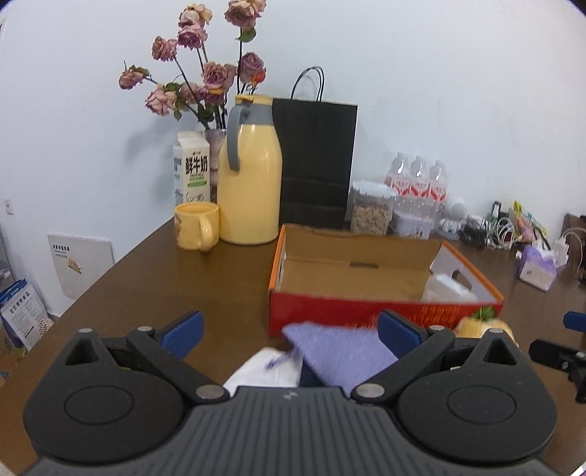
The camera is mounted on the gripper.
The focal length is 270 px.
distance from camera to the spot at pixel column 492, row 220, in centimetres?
Its depth is about 74.1 centimetres.
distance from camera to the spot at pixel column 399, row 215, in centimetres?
Its depth is about 69.4 centimetres.
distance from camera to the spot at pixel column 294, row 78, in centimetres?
Its depth is about 66.4 centimetres.
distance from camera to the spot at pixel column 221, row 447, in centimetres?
Its depth is about 4.0 centimetres.
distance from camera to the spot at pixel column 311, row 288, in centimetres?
Its depth is about 44.1 centimetres.
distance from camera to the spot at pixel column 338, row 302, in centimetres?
Its depth is about 29.3 centimetres.
